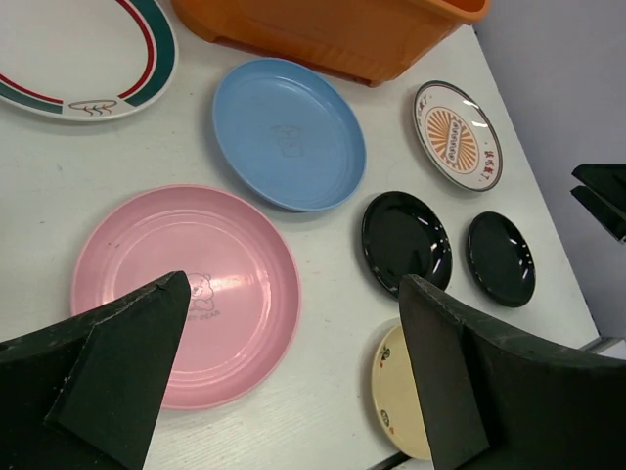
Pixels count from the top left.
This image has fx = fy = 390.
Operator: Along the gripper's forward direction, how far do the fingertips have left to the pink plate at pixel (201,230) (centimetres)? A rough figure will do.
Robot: 16 centimetres.
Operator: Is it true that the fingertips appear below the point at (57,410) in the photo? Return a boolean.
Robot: False.
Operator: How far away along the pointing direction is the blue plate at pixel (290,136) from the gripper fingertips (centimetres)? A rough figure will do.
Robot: 31 centimetres.
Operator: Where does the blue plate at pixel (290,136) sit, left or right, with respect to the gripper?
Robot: Left.
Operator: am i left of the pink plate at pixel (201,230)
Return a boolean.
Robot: False
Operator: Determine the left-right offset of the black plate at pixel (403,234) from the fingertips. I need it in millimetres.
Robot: Right by 132 millimetres.
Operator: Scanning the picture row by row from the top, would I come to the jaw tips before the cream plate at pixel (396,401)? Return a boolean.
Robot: True.
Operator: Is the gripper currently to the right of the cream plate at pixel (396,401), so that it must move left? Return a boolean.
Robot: False
